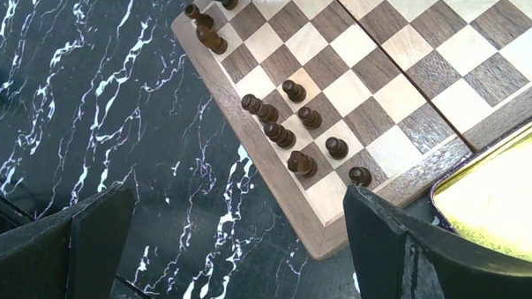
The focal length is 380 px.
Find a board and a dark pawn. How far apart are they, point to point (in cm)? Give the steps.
Board: pixel (297, 41), depth ≈ 34.4 cm
Dark pawn: pixel (295, 91), depth ≈ 31.7 cm
Difference in the image plane ≈ 4.9 cm
Depth difference = 34.4 - 31.7 = 2.7 cm
Distance = √(difference in the image plane² + depth difference²) = √(4.9² + 2.7²) = 5.6 cm
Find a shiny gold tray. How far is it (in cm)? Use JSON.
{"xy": [528, 199], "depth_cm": 26.8}
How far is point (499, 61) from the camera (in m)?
0.273
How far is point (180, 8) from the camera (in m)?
0.444
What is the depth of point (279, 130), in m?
0.301
